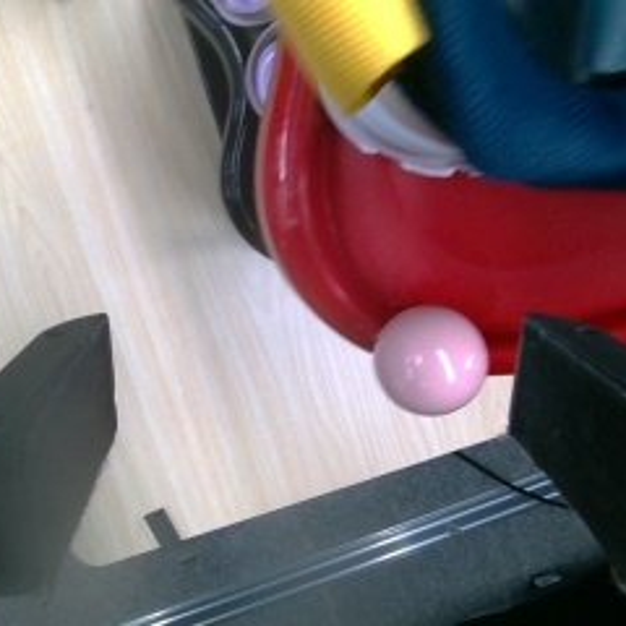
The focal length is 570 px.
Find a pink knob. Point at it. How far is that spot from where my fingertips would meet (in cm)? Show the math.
Where the fingertips would meet: pixel (310, 345), depth ≈ 11.2 cm
Pink knob: pixel (431, 361), depth ≈ 15.0 cm
Forward = object depth - fingertip depth = 15.0 - 11.2 = 3.8 cm
Right of the fingertips ≈ 3.5 cm
Down from the fingertips ≈ 0.6 cm
Total distance = sqrt(forward^2 + right^2 + down^2) = sqrt(3.8^2 + 3.5^2 + 0.6^2) = 5.2 cm
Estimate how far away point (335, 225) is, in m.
0.175
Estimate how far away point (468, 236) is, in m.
0.172
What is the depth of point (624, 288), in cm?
16.5
